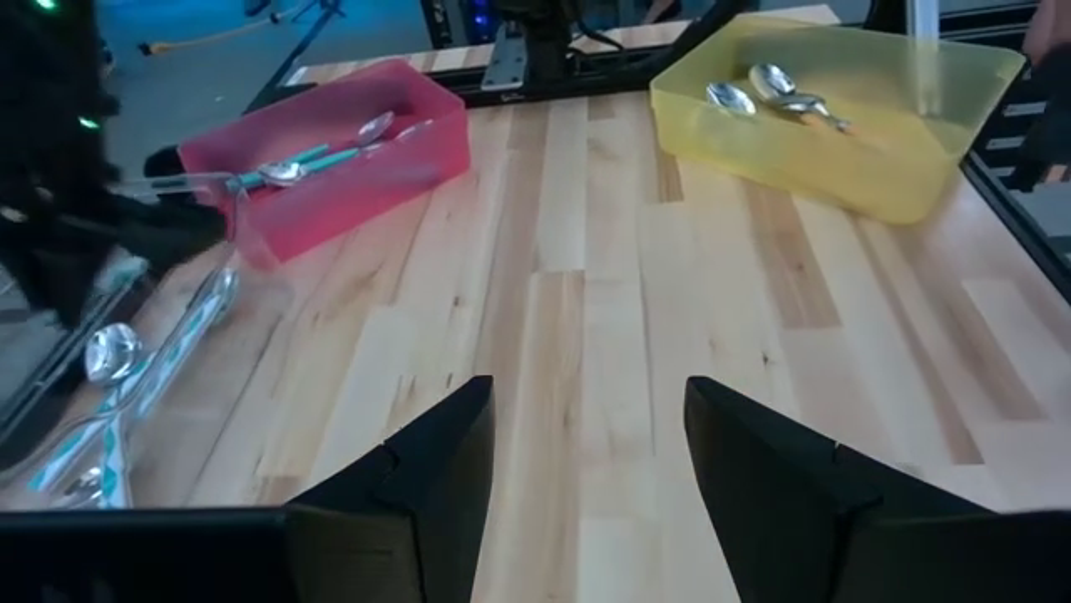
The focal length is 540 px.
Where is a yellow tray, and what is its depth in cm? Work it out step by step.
Pixel: (912, 89)
Edge pixels: (651, 95), (973, 139)
Size in the image = √((973 - 651)² + (139 - 95)²) = 325 px
Physical size ≈ 28.9 cm
Depth = focal length × physical size / size in the image = 540 × 28.9 / 325 = 48.0 cm
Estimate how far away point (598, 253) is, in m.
0.450
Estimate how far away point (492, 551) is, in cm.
29.8
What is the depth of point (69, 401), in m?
0.417
